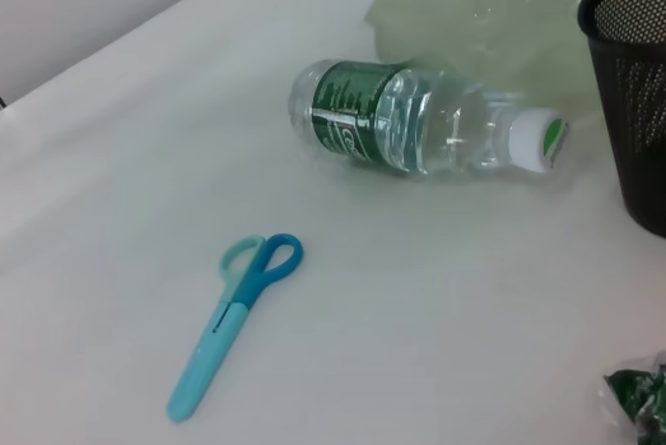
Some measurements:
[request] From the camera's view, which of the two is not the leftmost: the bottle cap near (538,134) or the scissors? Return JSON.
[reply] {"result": "the bottle cap"}
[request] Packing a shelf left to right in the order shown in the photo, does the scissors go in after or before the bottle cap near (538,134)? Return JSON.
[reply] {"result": "before"}
